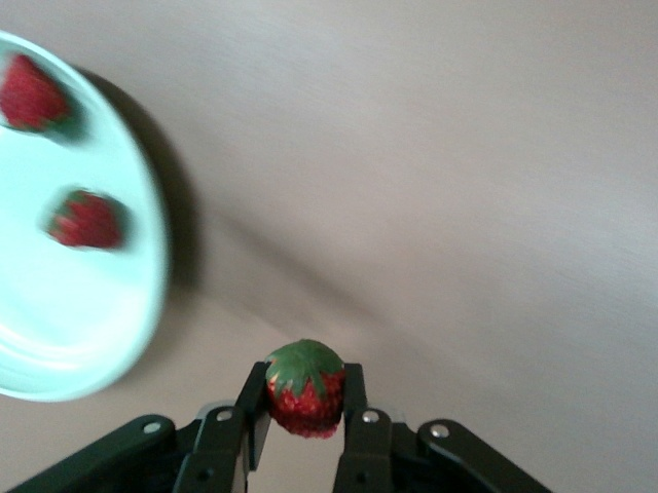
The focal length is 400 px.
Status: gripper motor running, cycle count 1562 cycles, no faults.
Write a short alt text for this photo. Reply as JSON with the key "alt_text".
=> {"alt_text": "A black gripper holds a strawberry above a plain surface, with two more strawberries on a pale mint-green plate at the left."}
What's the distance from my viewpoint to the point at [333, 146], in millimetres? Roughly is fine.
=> 193 mm
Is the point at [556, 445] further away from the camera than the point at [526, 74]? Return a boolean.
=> true
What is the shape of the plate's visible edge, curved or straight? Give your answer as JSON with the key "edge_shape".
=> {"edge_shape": "curved"}
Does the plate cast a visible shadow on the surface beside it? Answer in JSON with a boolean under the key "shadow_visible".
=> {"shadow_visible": true}
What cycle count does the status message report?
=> The status message reports a count of 1562 cycles.
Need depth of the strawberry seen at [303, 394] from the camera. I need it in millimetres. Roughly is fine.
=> 133 mm
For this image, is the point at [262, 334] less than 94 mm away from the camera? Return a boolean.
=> false
